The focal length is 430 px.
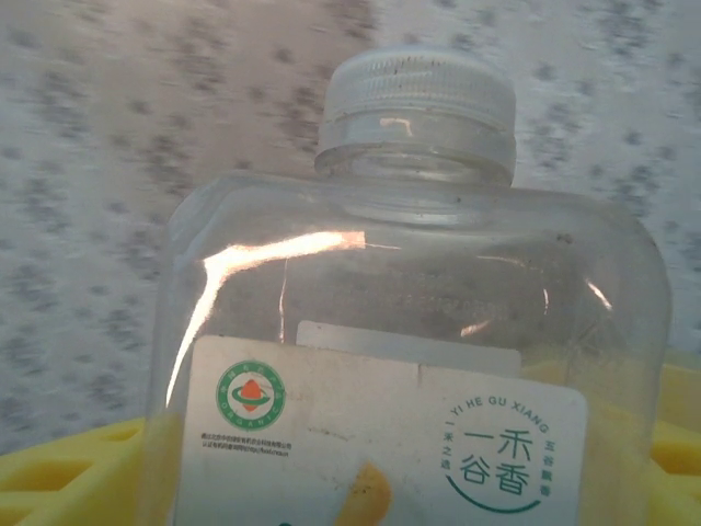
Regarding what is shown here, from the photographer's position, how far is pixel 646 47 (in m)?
0.29

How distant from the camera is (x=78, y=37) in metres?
0.30

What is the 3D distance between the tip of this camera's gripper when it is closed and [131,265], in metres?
0.35

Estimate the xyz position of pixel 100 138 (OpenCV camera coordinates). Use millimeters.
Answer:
(-196, -97, 329)

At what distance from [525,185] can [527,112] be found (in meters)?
0.06

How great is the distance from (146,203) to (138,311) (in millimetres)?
110

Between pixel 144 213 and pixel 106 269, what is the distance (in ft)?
0.23

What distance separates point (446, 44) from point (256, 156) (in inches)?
6.31

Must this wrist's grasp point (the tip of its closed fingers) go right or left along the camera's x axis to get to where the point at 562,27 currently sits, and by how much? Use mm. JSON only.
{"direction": "right", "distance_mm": 143}

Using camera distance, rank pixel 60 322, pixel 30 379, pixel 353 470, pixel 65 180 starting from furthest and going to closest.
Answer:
pixel 30 379 → pixel 60 322 → pixel 65 180 → pixel 353 470

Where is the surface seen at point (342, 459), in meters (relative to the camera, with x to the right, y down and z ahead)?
(-0.001, 0.029, 0.064)

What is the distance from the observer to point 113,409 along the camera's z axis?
452mm

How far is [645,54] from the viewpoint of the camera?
29.5 centimetres

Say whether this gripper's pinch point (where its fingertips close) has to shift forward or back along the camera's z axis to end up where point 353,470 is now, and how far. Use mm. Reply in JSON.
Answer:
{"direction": "back", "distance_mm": 30}

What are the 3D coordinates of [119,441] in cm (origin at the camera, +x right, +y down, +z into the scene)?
(-4.1, 3.1, 7.5)

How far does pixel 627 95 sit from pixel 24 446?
2.235 feet

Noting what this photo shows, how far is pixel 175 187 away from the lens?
0.34m

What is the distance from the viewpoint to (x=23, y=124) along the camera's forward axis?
0.33m

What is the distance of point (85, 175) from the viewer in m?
0.34

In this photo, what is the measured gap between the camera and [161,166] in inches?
13.28

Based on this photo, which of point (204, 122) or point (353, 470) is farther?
point (204, 122)

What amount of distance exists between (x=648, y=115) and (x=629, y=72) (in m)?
0.04

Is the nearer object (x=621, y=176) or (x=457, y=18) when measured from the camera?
(x=457, y=18)

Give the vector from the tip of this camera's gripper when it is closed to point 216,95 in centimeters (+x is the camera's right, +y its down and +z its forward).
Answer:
(-10.1, -15.9, 22.1)

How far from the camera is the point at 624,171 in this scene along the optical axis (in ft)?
1.08

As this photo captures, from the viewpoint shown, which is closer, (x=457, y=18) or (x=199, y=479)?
(x=199, y=479)

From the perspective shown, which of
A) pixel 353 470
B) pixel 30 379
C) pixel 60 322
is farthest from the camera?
pixel 30 379
